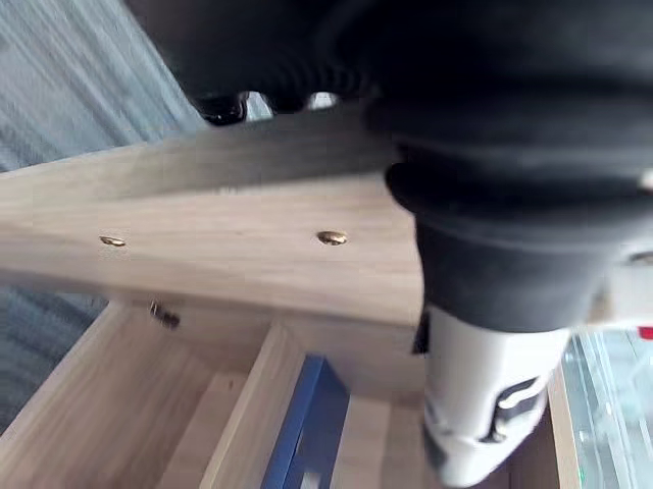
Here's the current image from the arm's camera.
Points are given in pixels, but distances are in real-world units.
direct distance pixel 325,59–pixel 142,91: 929 millimeters.
farther item, pixel 208,177 vs pixel 18,126: Pixel 18,126.
sensor-to-pixel 142,91 distance: 771 millimeters.
measured depth of pixel 55,119: 604 millimeters.
Euclidean distance pixel 369,435 to pixel 55,119: 870 millimeters.
camera range to pixel 325,59: 65 millimeters.
